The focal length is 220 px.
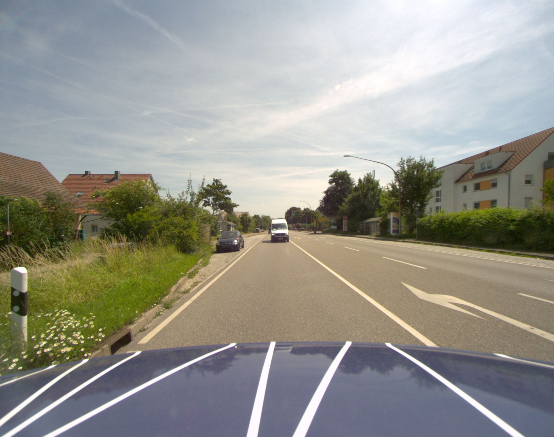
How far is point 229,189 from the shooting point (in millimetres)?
31000

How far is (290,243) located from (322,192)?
35732 mm

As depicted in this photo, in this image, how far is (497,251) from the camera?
40.8ft

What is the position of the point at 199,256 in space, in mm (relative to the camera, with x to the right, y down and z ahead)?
(-4121, 2020, 11655)

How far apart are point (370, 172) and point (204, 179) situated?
34.7m

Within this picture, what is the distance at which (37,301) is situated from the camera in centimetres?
383

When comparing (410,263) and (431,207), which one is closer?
(410,263)

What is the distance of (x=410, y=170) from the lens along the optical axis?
25.6m

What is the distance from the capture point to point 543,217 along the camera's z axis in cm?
1116

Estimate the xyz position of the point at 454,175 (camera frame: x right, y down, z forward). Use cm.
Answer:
(2858, -683, 3695)

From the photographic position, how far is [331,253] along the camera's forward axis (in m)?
13.4

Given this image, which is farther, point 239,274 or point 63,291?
point 239,274

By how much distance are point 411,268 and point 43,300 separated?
402 inches

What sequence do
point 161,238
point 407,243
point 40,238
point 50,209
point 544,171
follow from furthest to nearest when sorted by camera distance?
point 544,171
point 407,243
point 50,209
point 40,238
point 161,238

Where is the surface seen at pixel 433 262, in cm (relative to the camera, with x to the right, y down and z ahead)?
(663, 190, 956)

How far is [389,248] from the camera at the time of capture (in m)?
15.4

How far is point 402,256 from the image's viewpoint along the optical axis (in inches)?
459

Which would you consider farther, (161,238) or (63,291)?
(161,238)

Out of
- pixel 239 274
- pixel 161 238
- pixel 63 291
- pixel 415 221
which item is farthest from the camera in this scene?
pixel 415 221

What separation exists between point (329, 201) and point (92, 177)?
46797mm

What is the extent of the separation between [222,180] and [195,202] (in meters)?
17.4

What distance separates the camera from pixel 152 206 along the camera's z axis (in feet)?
48.4

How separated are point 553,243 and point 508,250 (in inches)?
76.4
